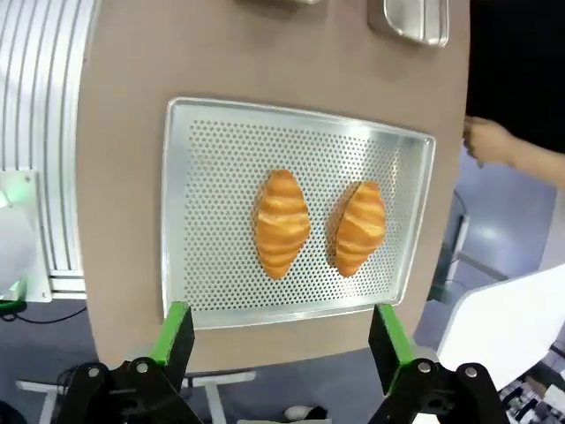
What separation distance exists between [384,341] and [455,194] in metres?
1.959

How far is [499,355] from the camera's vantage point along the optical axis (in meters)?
0.861

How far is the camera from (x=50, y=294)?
0.463 meters

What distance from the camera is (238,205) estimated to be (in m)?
0.408

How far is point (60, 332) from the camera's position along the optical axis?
1.227 meters

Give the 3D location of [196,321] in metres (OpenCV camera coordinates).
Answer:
(-0.123, 0.145, 0.427)

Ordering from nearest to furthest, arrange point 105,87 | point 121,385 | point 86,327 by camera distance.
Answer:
point 121,385 → point 105,87 → point 86,327

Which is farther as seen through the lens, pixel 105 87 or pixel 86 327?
pixel 86 327

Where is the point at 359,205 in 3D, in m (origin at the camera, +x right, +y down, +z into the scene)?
(0.106, -0.018, 0.432)

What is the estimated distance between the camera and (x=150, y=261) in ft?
1.280

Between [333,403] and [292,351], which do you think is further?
[333,403]

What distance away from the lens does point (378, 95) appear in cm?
43.0

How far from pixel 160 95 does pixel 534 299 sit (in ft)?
3.994

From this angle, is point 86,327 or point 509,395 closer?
point 86,327

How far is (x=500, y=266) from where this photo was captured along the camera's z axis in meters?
2.180

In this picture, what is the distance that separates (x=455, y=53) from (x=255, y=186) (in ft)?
1.397

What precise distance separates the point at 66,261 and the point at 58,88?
293mm

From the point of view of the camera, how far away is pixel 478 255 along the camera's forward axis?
6.631 feet

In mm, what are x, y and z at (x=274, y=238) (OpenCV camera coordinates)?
(-11, 25, 390)

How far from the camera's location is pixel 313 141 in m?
0.417

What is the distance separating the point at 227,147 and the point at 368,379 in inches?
83.27

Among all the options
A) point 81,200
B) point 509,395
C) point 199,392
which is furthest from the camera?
point 509,395

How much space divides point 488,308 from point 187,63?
87.7 cm
